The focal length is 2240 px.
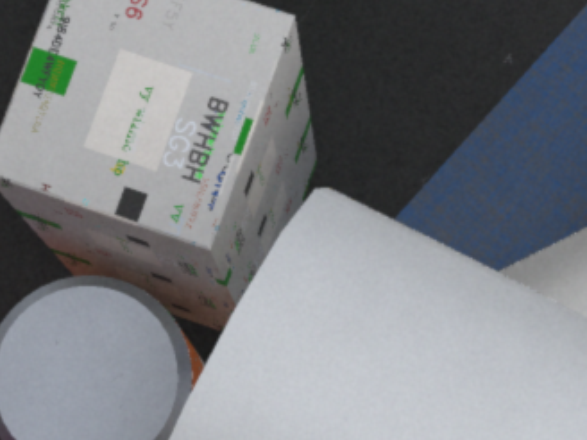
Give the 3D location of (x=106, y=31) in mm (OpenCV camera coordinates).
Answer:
(-53, -54, 634)

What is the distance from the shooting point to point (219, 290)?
27.75 inches

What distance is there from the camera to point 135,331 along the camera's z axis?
0.701 metres

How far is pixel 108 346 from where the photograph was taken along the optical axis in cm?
70.1

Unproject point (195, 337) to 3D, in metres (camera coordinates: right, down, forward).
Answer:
(-0.036, 0.043, 0.824)

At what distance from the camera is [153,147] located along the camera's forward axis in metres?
0.627

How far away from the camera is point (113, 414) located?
2.286ft

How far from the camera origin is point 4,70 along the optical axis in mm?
845

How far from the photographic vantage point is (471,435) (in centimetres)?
44.4

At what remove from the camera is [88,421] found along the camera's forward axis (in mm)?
697

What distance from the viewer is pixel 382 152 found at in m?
0.833
